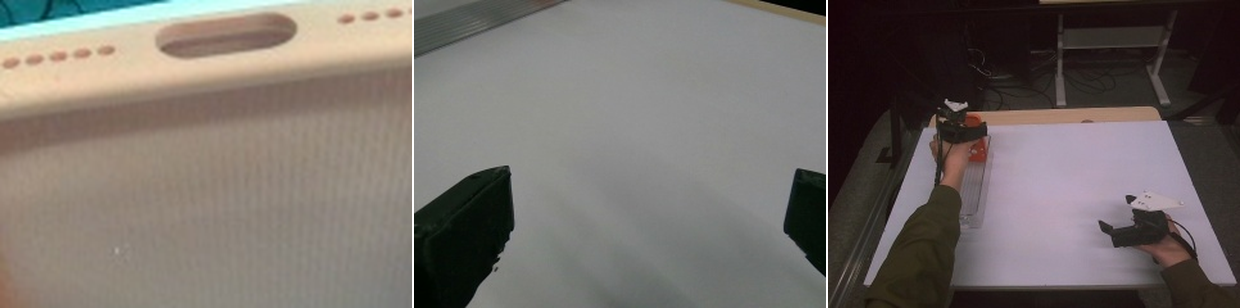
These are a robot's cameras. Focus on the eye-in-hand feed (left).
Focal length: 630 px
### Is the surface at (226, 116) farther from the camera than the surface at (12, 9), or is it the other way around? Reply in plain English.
Between the surface at (226, 116) and the surface at (12, 9), the more distant from the lens is the surface at (12, 9).

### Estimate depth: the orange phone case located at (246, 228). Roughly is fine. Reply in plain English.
The depth of the orange phone case located at (246, 228) is 3 inches.

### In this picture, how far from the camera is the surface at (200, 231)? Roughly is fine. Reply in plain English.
From the look of it, the surface at (200, 231) is 3 inches from the camera.

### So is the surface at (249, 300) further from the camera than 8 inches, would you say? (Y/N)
N.

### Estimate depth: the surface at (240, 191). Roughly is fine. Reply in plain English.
The image puts the surface at (240, 191) at a depth of 3 inches.

